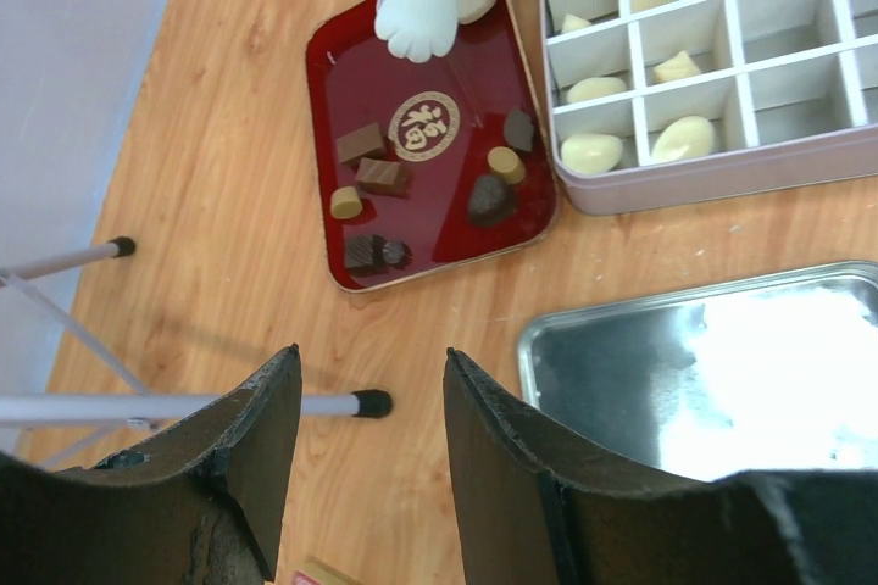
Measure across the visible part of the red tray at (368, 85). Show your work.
Actual size ≈ 16.9 cm
Edge pixels: (318, 156), (537, 107)
Size in the image = √((537 − 318)² + (156 − 107)²) = 224 px
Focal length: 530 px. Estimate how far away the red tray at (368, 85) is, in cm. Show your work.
Depth = focal length × actual size / size in the image = 530 × 16.9 / 224 = 40.0 cm
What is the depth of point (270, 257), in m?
0.435
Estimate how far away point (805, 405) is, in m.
0.259
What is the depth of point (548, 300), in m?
0.327
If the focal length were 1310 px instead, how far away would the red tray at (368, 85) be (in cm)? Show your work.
Depth = focal length × actual size / size in the image = 1310 × 16.9 / 224 = 98.8 cm
